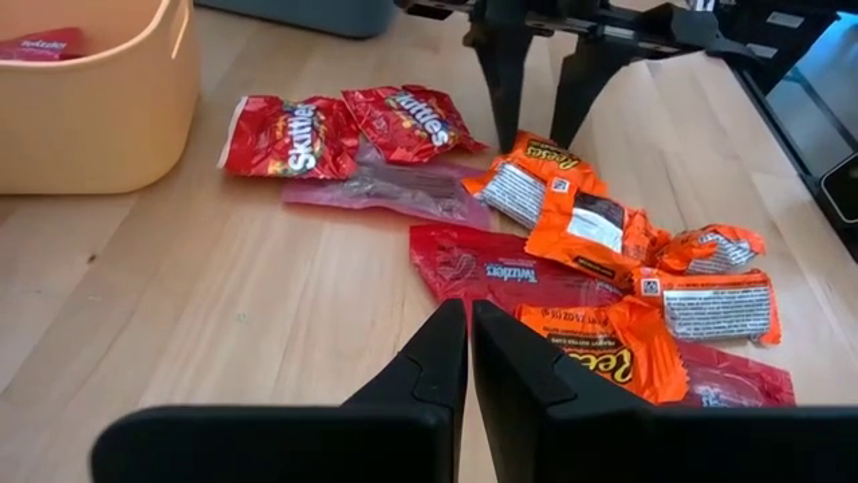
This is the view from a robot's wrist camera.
Prompt: Judging by depth from the camera, is the orange bin at [97, 109] closer or farther than the teal bin at [355, 19]?
Response: closer

Prompt: Which way along the image's horizontal axis does the orange bin at [97, 109] need to go to meet the pale pink-mauve packet at [421, 192]? Reply with left or right.
Response: right

Prompt: Which way do you shift the gripper sideways to widen the gap between it and the red candy packet at [292, 138]?
Response: right

Prompt: in this photo, which way does the teal bin at [355, 19] have to slide to end up at the orange bin at [97, 109]: right or left?
Response: left

Prompt: For reaching the pale pink-mauve packet at [421, 192], does the teal bin at [355, 19] go up or down in the picture?
Response: down

Prompt: Which vertical direction in the frame moves the gripper toward the orange bin at [97, 109]?
Response: up

